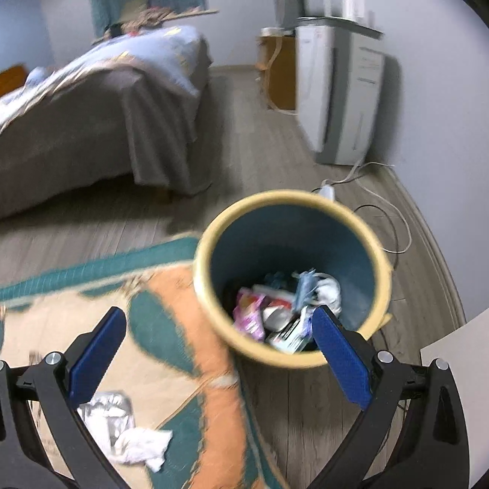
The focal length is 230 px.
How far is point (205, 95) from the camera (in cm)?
154.5
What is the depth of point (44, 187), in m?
0.69
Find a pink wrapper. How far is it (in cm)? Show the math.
Position in the image: (248, 313)
Opposite edges: (233, 314), (261, 314)
Size in the image = 261 − 233 = 28 px
Real size ≈ 4.4 cm
Depth = focal length × real size / size in the image = 230 × 4.4 / 28 = 36.1 cm
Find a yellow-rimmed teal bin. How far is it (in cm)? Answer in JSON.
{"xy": [287, 231], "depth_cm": 38.3}
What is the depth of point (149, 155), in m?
0.56
